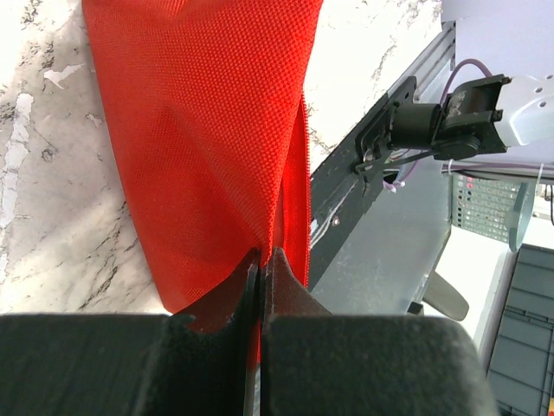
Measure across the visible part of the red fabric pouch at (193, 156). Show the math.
Actual span ≈ 10.2 cm
Opposite edges: (115, 156), (307, 156)
Apparent span = 307 − 115 = 192 px
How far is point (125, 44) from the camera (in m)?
0.151
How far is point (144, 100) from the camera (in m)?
0.148
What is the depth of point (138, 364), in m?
0.030
